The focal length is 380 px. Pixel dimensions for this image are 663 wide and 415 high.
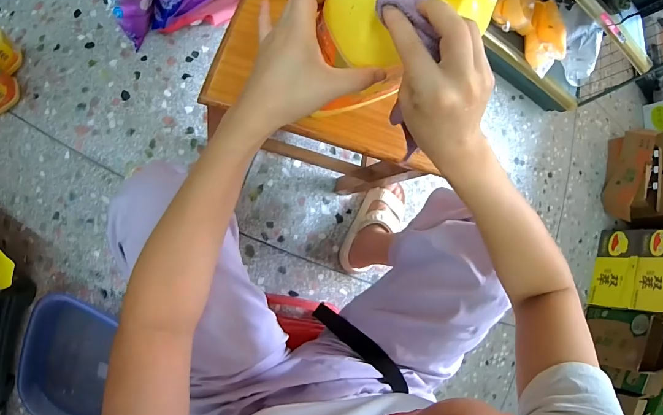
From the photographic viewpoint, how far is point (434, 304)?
52.3 cm

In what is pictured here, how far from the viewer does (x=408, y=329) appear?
53.5 cm

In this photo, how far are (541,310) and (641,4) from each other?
116.1 centimetres

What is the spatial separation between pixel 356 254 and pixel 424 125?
0.618 meters

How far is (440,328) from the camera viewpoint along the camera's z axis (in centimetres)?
51.5

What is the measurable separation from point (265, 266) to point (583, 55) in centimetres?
119.1

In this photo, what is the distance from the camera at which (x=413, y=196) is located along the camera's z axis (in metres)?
0.976

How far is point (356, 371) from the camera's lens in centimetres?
49.0

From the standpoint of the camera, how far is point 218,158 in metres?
0.291

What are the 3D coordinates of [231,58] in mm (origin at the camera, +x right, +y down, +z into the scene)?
(-129, -186, 440)

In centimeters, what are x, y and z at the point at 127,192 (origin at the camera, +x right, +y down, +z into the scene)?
(-21.7, -1.0, 36.1)

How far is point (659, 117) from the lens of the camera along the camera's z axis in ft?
4.707

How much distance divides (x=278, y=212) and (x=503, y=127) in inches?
29.61

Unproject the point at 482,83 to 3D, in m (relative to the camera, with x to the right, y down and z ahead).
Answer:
(0.108, -0.086, 0.243)

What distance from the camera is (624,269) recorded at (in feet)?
3.799

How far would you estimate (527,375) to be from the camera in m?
0.288
